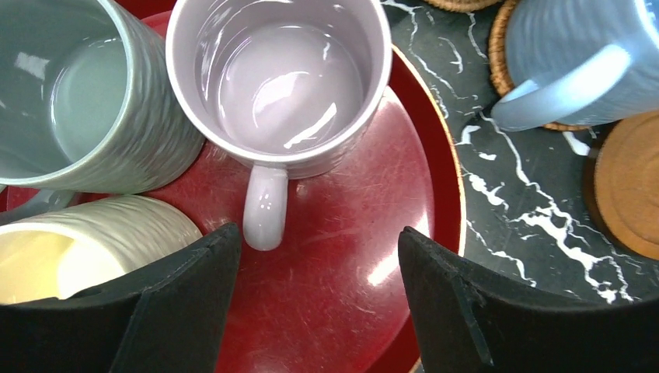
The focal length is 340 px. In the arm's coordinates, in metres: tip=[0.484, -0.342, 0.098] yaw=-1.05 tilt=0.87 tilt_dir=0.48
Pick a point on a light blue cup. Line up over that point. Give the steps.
Light blue cup: pixel (582, 43)
Spot straight below the gripper: (314, 215)
Offset right in the image: about 0.130 m
Offset up in the image: about 0.090 m
Image right, in the arm's axes = (cos(yaw), sin(yaw)) = (cos(-1.05), sin(-1.05)) = (0.498, -0.867)
Image up, in the arm's axes = (-sin(yaw), cos(yaw)) = (0.867, 0.498)
Move = offset right * image right + offset up * image up = 0.130 * (0.498, -0.867) + 0.090 * (0.867, 0.498) = (0.143, -0.068) m
New position = tip + move = (0.484, -0.342) + (0.143, -0.068) = (0.627, -0.410) m
Distance to move = sqrt(0.143^2 + (-0.068)^2) = 0.158 m
Lined up already (within 0.02 m)? 0.158 >= 0.02, so no
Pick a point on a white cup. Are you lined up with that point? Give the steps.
White cup: pixel (143, 224)
Spot straight below the gripper: (314, 215)
Offset right in the image: about -0.088 m
Offset up in the image: about 0.000 m
Image right, in the arm's axes = (cos(yaw), sin(yaw)) = (cos(-1.05), sin(-1.05)) = (0.498, -0.867)
Image up, in the arm's axes = (-sin(yaw), cos(yaw)) = (0.867, 0.498)
Move = offset right * image right + offset up * image up = -0.088 * (0.498, -0.867) + 0.000 * (0.867, 0.498) = (-0.044, 0.076) m
New position = tip + move = (0.484, -0.342) + (-0.044, 0.076) = (0.440, -0.266) m
Distance to move = sqrt((-0.044)^2 + 0.076^2) = 0.088 m
Lined up (within 0.02 m)? 0.088 >= 0.02, so no
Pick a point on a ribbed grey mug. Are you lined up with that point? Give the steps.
Ribbed grey mug: pixel (103, 108)
Spot straight below the gripper: (314, 215)
Offset right in the image: about -0.126 m
Offset up in the image: about 0.065 m
Image right, in the arm's axes = (cos(yaw), sin(yaw)) = (cos(-1.05), sin(-1.05)) = (0.498, -0.867)
Image up, in the arm's axes = (-sin(yaw), cos(yaw)) = (0.867, 0.498)
Move = offset right * image right + offset up * image up = -0.126 * (0.498, -0.867) + 0.065 * (0.867, 0.498) = (-0.006, 0.142) m
New position = tip + move = (0.484, -0.342) + (-0.006, 0.142) = (0.478, -0.200) m
Distance to move = sqrt((-0.006)^2 + 0.142^2) = 0.142 m
Lined up (within 0.02 m)? 0.142 >= 0.02, so no
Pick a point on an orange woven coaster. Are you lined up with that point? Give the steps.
Orange woven coaster: pixel (502, 81)
Spot straight below the gripper: (314, 215)
Offset right in the image: about 0.125 m
Offset up in the image: about 0.089 m
Image right, in the arm's axes = (cos(yaw), sin(yaw)) = (cos(-1.05), sin(-1.05)) = (0.498, -0.867)
Image up, in the arm's axes = (-sin(yaw), cos(yaw)) = (0.867, 0.498)
Move = offset right * image right + offset up * image up = 0.125 * (0.498, -0.867) + 0.089 * (0.867, 0.498) = (0.139, -0.064) m
New position = tip + move = (0.484, -0.342) + (0.139, -0.064) = (0.623, -0.406) m
Distance to move = sqrt(0.139^2 + (-0.064)^2) = 0.153 m
Lined up (within 0.02 m)? 0.153 >= 0.02, so no
